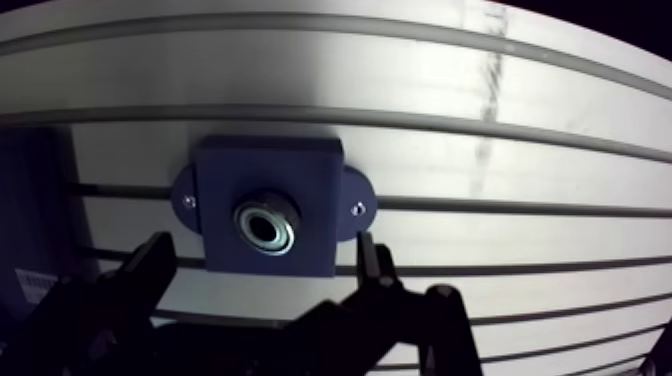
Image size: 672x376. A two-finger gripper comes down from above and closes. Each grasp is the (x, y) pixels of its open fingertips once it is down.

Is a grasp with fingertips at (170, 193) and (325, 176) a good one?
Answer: No

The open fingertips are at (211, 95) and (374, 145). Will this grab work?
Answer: No

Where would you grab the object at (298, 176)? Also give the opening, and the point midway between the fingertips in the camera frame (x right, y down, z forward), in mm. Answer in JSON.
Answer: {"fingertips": [[193, 200], [351, 207]], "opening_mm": 90, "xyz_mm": [-34, 3, 212]}

